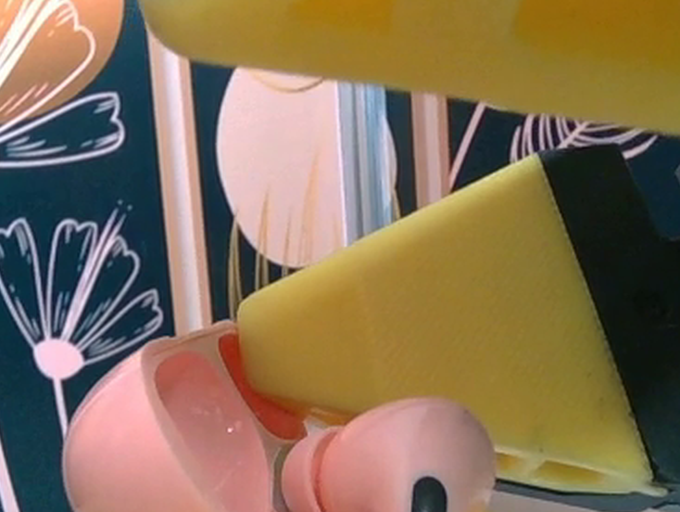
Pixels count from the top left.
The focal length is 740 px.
Prompt: Compute the depth of the spot at <191, 204> in camera coordinates.
Response: Maybe 66.4 centimetres.

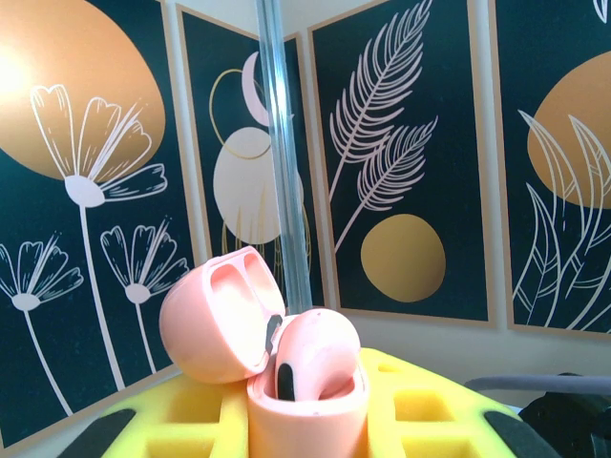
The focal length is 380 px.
Prompt: Compute the depth of the pink charging case at <305, 405> in camera coordinates.
Response: Maybe 5.7 centimetres.

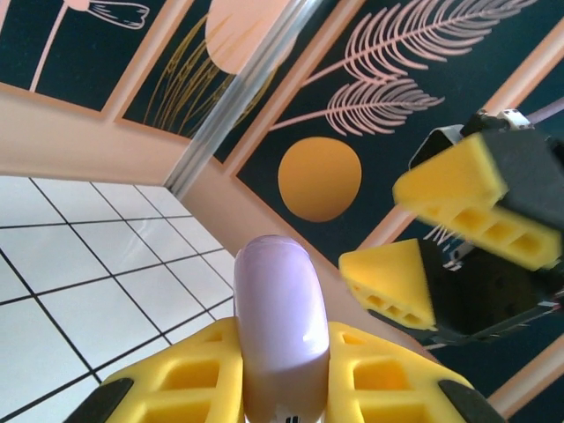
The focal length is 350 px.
Prompt: Compute the depth of the patterned wall at <388, 97> in camera coordinates.
Response: Maybe 67.6 centimetres.

